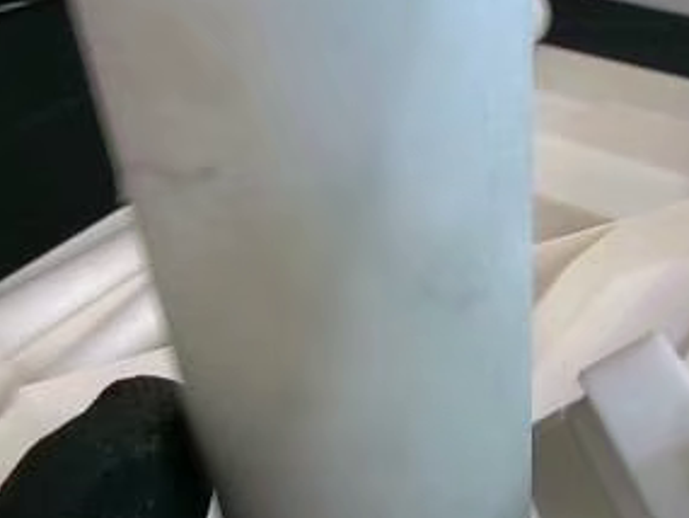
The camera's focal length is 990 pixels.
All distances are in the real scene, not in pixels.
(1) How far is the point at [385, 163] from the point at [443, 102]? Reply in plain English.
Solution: Just about 0.5 cm.
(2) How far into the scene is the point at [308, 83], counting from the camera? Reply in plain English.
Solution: Roughly 6.2 cm from the viewpoint.
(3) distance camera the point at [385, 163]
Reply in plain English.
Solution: Estimated at 6.5 cm.
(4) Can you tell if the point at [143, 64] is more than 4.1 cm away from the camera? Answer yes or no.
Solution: yes
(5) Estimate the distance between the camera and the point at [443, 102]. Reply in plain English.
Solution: About 6.4 cm from the camera.
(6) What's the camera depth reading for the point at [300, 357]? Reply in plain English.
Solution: Close to 7.3 cm.
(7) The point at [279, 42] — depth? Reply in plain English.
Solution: 6.1 cm or so.
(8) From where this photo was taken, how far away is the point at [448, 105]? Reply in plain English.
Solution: It's roughly 6.5 cm from the lens.
